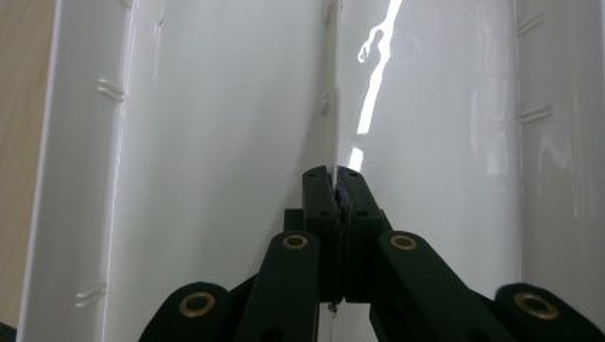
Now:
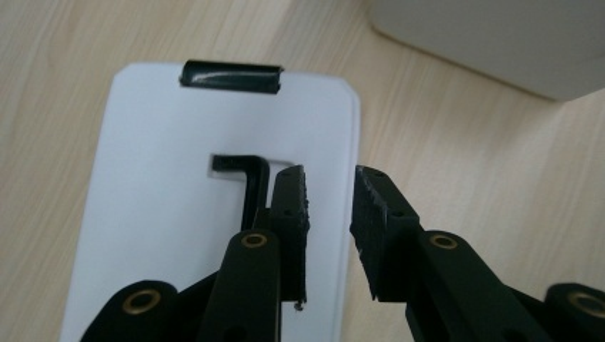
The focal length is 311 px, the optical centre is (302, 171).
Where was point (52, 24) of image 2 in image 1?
[30, 82]
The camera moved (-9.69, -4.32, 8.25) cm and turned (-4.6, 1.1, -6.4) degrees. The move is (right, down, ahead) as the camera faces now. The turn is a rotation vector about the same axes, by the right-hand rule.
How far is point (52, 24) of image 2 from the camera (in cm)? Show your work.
In image 1: (30, 82)
Lens distortion: small
With the camera's turn undone = (30, 82) rotated by (4.6, -1.1, 6.4) degrees = (24, 21)
Shift in x = 24 - 52 = -28 px
Pixels from centre = 24 - 302 = -278 px
Depth = (focal length * move right - pixels from centre * move ahead) / shift = (311 * (-9.69) - (-278) * 8.25) / (-28) = (-3013.59 - (-2293.5)) / (-28) = -720.09 / (-28) = 25.7 cm
